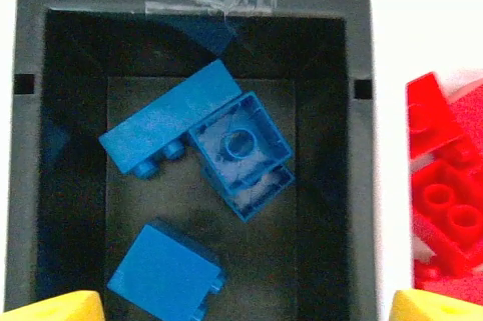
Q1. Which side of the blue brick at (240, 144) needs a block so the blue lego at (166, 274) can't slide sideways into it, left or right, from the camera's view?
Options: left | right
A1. left

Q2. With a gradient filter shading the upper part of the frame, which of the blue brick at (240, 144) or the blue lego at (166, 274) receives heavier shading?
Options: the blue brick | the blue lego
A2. the blue brick

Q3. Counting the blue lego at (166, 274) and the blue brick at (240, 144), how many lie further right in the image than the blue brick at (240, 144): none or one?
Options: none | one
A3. none

